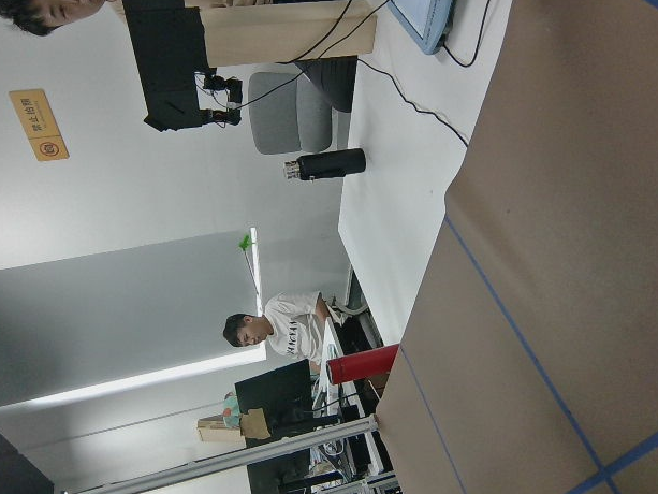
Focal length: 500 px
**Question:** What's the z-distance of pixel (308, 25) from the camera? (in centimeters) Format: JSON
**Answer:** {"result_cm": 112.1}

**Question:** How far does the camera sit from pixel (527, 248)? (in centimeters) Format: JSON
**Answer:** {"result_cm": 58.9}

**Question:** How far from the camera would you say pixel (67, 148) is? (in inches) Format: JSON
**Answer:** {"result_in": 101.7}

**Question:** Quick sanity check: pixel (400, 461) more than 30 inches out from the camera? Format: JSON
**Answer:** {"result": true}

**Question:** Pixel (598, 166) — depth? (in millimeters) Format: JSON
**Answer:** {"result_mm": 464}

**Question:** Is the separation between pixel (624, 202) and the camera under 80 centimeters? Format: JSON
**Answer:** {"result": true}

